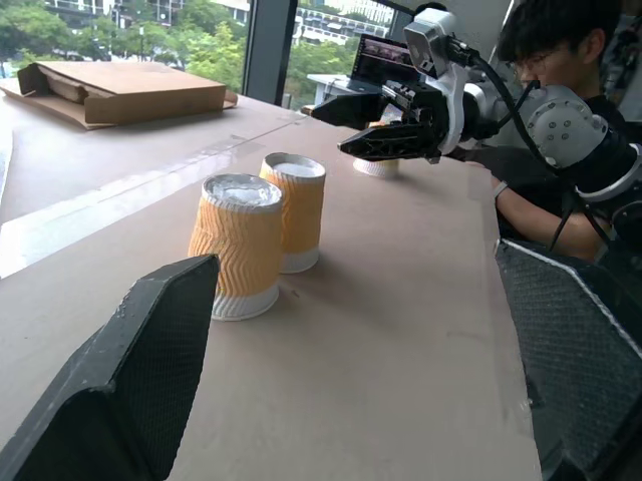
pixel of the person ... <562, 60>
shallower of the point at <505, 263> and the point at <65, 67> ... the point at <505, 263>
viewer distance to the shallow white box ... no shallow white box in view
